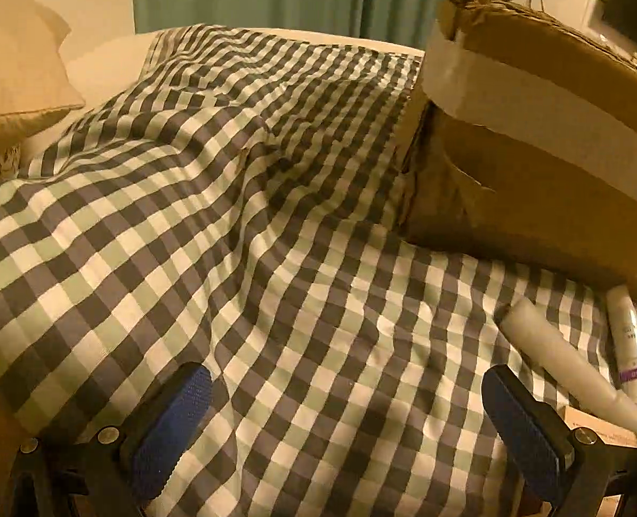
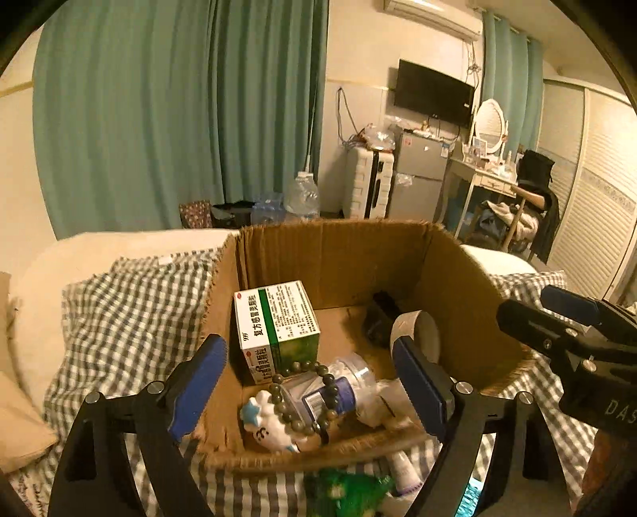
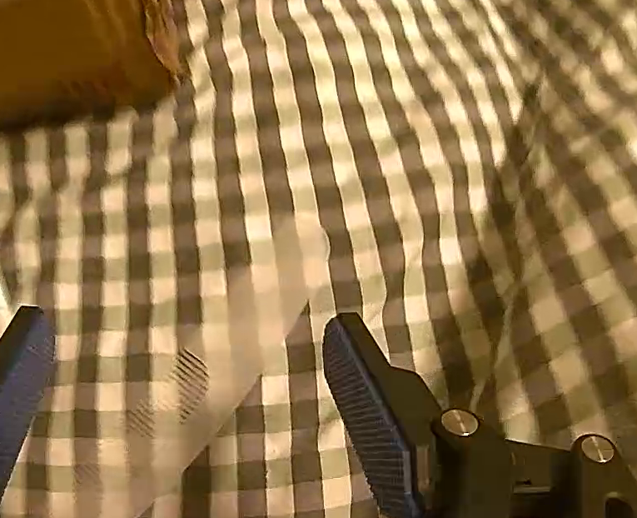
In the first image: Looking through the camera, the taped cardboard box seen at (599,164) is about 10.0 cm away.
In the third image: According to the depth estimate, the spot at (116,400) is 16.3 cm from the camera.
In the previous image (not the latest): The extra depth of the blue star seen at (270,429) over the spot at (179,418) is 13.2 cm.
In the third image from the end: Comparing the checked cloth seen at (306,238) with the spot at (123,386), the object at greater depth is the checked cloth seen at (306,238).
